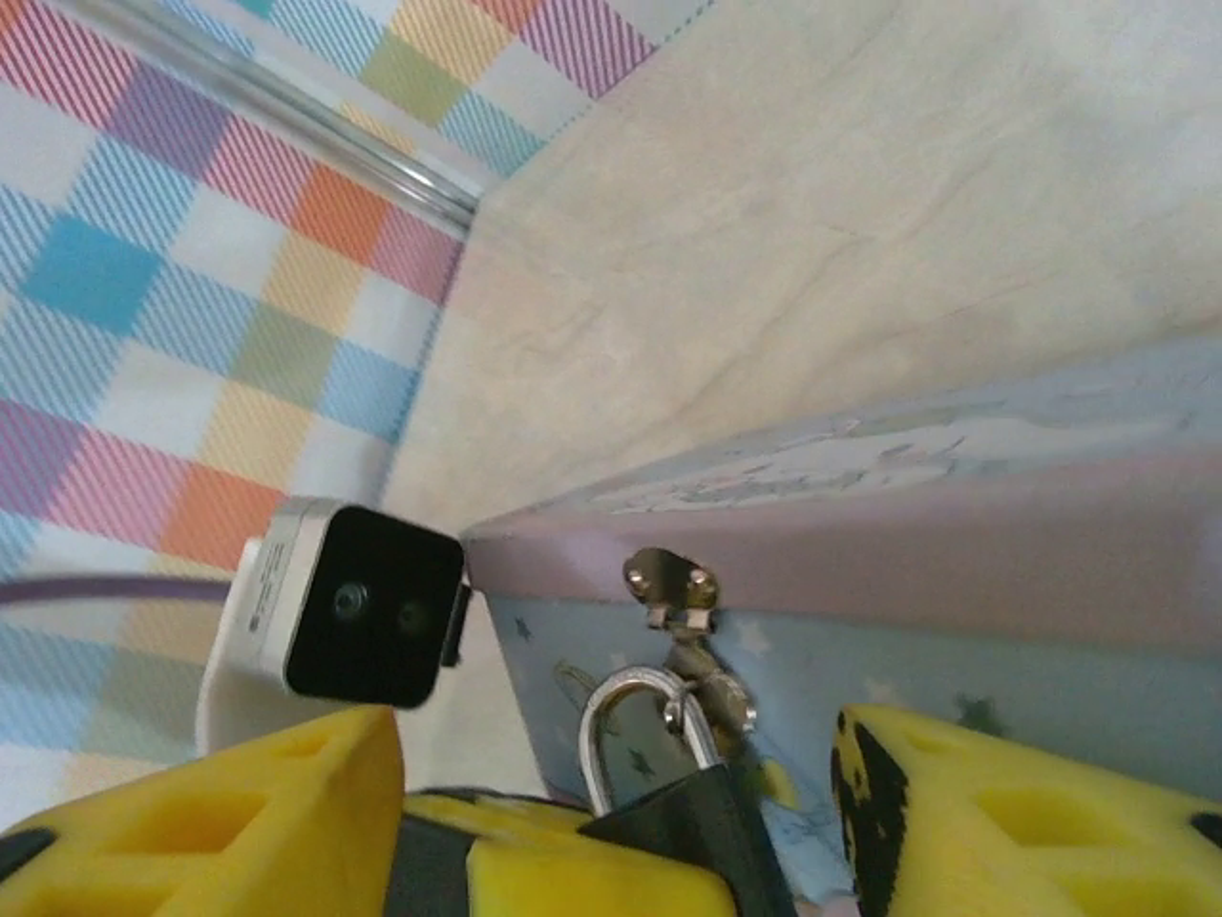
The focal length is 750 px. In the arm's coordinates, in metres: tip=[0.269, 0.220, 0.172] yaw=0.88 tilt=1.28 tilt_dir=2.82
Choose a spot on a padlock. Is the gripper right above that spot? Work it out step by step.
Padlock: at (701, 822)
Spot straight below the gripper: (1142, 870)
Error right in the image ~ -0.014 m
Error up in the image ~ -0.004 m
Image right, in the arm's axes = (cos(yaw), sin(yaw)) = (cos(0.88), sin(0.88)) = (0.637, 0.771)
Image up, in the arm's axes = (-sin(yaw), cos(yaw)) = (-0.771, 0.637)
Move = error right * image right + error up * image up = -0.014 * (0.637, 0.771) + (-0.004) * (-0.771, 0.637) = (-0.006, -0.013) m
Target = tip + move = (0.269, 0.220) + (-0.006, -0.013) = (0.263, 0.207) m
Distance to move = sqrt((-0.006)**2 + (-0.013)**2) = 0.014 m
Lined up (within 0.02 m)? 0.014 < 0.02, so yes
